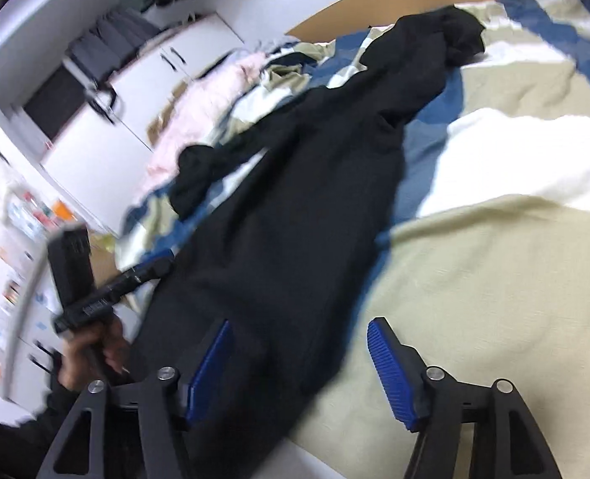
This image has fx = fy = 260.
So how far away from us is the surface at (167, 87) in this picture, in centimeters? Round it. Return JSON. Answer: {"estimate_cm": 106}
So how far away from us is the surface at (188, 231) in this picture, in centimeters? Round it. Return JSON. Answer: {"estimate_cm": 41}
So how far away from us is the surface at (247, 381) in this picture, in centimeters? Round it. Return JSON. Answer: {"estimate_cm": 13}
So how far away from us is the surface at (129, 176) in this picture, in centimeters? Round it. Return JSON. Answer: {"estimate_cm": 106}
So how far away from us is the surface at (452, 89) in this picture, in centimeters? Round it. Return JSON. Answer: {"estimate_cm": 22}
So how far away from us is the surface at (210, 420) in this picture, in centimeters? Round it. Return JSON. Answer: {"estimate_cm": 11}
